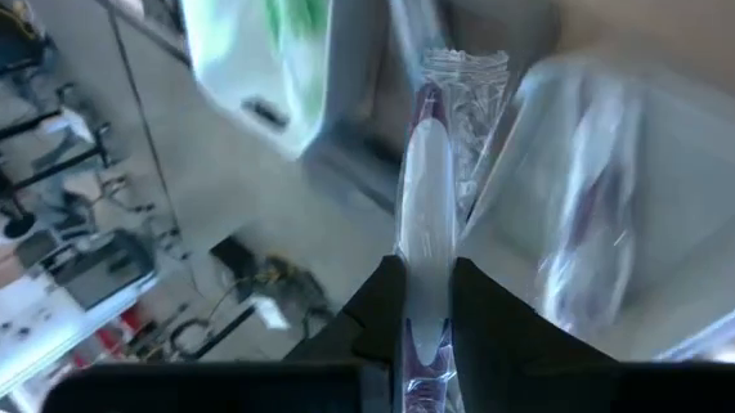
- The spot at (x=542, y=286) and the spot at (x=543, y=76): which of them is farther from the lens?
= spot at (x=542, y=286)
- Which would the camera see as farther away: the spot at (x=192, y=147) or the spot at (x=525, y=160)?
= spot at (x=192, y=147)
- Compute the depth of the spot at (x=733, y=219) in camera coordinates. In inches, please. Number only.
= 8.9
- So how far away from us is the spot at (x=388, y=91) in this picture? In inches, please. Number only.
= 13.7
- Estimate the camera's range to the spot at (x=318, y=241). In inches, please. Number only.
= 95.4
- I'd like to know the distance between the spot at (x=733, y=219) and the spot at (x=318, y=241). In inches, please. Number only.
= 88.9
